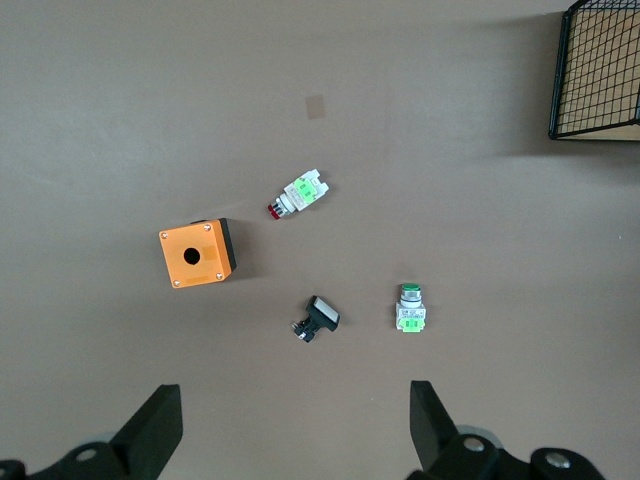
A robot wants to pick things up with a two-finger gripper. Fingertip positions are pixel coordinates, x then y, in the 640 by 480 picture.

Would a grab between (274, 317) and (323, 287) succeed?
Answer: No

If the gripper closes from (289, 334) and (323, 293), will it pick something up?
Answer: Yes

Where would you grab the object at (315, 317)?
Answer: [[293, 340], [334, 300]]

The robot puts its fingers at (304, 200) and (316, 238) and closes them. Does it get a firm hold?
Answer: No

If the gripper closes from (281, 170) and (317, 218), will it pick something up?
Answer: Yes

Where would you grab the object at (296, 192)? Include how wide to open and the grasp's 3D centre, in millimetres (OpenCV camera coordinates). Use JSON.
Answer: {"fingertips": [[286, 178], [309, 212]], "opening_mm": 57, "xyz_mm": [-34, -67, 531]}

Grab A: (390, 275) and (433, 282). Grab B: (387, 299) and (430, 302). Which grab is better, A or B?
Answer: B

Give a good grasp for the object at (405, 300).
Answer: [[388, 305], [428, 305]]

